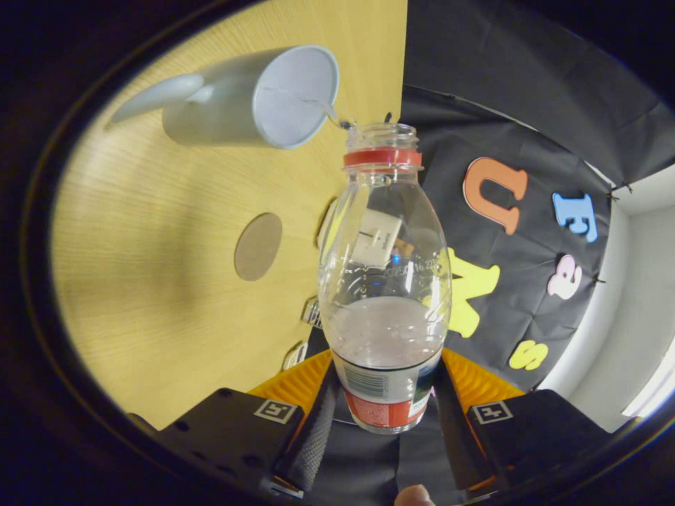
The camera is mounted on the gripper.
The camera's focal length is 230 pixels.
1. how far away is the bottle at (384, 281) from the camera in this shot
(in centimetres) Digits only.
8.4
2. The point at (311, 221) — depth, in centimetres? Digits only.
50.2
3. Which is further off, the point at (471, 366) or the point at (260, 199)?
point at (260, 199)
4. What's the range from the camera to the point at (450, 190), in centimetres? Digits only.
78.6
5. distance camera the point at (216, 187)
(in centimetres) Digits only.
22.7
